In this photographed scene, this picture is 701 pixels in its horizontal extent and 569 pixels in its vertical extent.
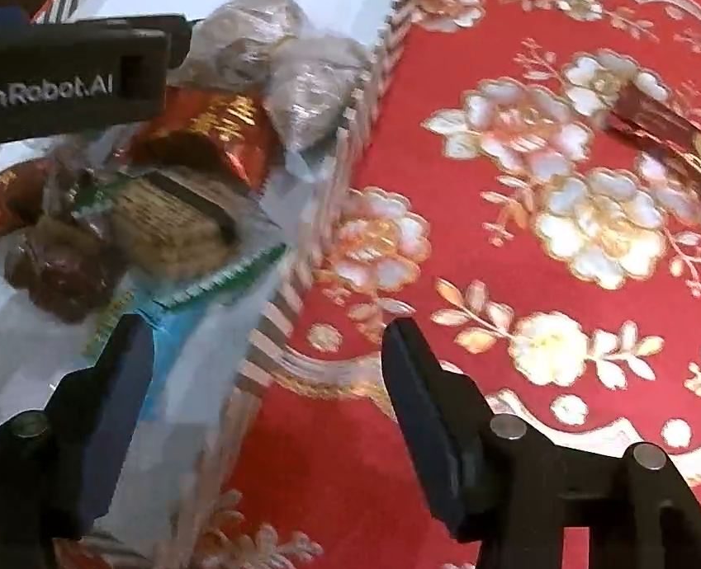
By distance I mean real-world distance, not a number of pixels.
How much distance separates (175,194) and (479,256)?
0.407 feet

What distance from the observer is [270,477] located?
0.18 m

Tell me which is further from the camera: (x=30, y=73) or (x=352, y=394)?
(x=352, y=394)

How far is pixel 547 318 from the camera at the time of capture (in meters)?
0.19

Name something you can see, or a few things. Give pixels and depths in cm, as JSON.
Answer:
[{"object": "dark red bar", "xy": [680, 152], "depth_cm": 19.5}, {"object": "red-gold packet", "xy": [219, 135], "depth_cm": 19.8}]

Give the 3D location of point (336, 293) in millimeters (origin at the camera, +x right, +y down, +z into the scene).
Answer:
(-6, 3, 205)

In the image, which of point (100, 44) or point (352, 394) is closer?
point (100, 44)

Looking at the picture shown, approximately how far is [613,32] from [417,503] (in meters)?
0.25

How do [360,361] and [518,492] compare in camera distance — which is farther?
[360,361]

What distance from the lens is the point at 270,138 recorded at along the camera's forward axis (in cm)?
21.3

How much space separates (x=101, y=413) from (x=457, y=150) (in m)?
0.18

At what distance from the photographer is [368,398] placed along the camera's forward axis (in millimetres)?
190

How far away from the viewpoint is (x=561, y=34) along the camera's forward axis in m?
0.24

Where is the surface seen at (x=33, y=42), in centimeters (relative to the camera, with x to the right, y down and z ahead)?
(-5.6, -4.3, 7.1)

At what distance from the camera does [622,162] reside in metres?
0.21

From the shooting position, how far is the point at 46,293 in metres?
0.19

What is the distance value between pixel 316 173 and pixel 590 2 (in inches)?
7.71

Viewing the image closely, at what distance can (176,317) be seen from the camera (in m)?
0.18
